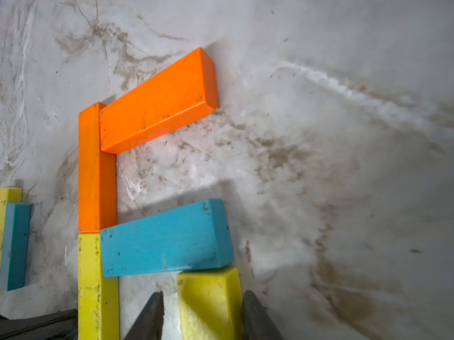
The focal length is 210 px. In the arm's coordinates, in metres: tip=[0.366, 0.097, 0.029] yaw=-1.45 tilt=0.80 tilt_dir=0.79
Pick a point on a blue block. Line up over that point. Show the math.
Blue block: pixel (181, 239)
Going straight down, the gripper lands at: (205, 302)
Error right in the picture ≈ -0.013 m
Error up in the picture ≈ 0.027 m
Picture right, in the arm's axes = (cos(yaw), sin(yaw)) = (cos(-1.45), sin(-1.45)) = (0.121, -0.993)
Picture up, in the arm's axes = (-sin(yaw), cos(yaw)) = (0.993, 0.121)
Move = error right · picture right + error up · picture up = -0.013 · (0.121, -0.993) + 0.027 · (0.993, 0.121) = (0.025, 0.016) m
Target = tip + move = (0.366, 0.097) + (0.025, 0.016) = (0.391, 0.113) m
Length of the move = √(0.025² + 0.016²) = 0.030 m
Lined up to begin with (within 0.02 m)? 0.030 ≥ 0.02, so no
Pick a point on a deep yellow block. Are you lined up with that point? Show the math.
Deep yellow block: pixel (98, 288)
Going straight down, the gripper lands at: (205, 302)
Error right in the picture ≈ -0.084 m
Error up in the picture ≈ -0.008 m (measured in the arm's xy plane; from this camera angle, the point appears above the landing spot)
Picture right, in the arm's axes = (cos(yaw), sin(yaw)) = (cos(-1.45), sin(-1.45)) = (0.121, -0.993)
Picture up, in the arm's axes = (-sin(yaw), cos(yaw)) = (0.993, 0.121)
Move = error right · picture right + error up · picture up = -0.084 · (0.121, -0.993) + (-0.008) · (0.993, 0.121) = (-0.018, 0.082) m
Target = tip + move = (0.366, 0.097) + (-0.018, 0.082) = (0.348, 0.179) m
Length of the move = √((-0.018)² + 0.082²) = 0.084 m
Lined up (within 0.02 m)? 0.084 ≥ 0.02, so no
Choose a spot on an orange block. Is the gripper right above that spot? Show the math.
Orange block: pixel (174, 98)
Going straight down, the gripper lands at: (205, 302)
Error right in the picture ≈ -0.016 m
Error up in the picture ≈ 0.096 m
Picture right, in the arm's axes = (cos(yaw), sin(yaw)) = (cos(-1.45), sin(-1.45)) = (0.121, -0.993)
Picture up, in the arm's axes = (-sin(yaw), cos(yaw)) = (0.993, 0.121)
Move = error right · picture right + error up · picture up = -0.016 · (0.121, -0.993) + 0.096 · (0.993, 0.121) = (0.093, 0.028) m
Target = tip + move = (0.366, 0.097) + (0.093, 0.028) = (0.459, 0.125) m
Length of the move = √(0.093² + 0.028²) = 0.097 m
Lined up (within 0.02 m)? 0.097 ≥ 0.02, so no
